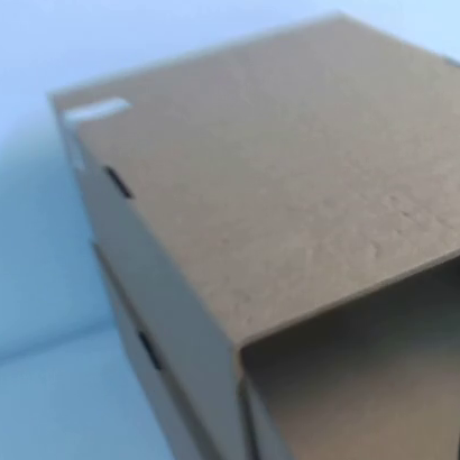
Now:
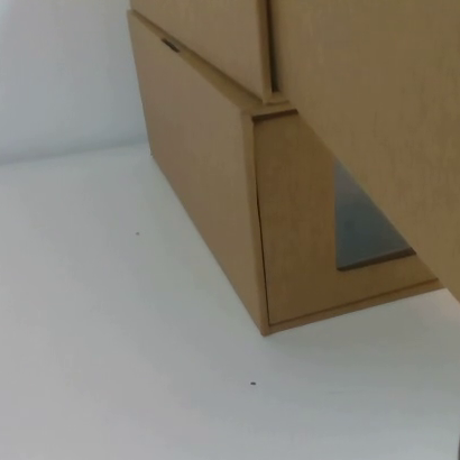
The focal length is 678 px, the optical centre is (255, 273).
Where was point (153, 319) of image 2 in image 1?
out of view
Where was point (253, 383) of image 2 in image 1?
out of view
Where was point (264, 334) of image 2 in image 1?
out of view
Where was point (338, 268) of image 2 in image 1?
out of view
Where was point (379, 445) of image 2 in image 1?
out of view
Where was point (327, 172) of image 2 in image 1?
out of view
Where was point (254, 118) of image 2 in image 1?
out of view
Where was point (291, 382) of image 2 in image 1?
out of view
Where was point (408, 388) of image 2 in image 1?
out of view
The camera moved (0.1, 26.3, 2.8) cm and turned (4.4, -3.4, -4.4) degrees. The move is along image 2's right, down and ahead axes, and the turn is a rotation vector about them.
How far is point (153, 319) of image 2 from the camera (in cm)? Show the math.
In image 1: out of view, so can't triangulate
Depth by eye ≈ 43.9 cm
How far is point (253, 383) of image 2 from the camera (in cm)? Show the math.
In image 1: out of view, so can't triangulate
Depth by eye ≈ 38.4 cm
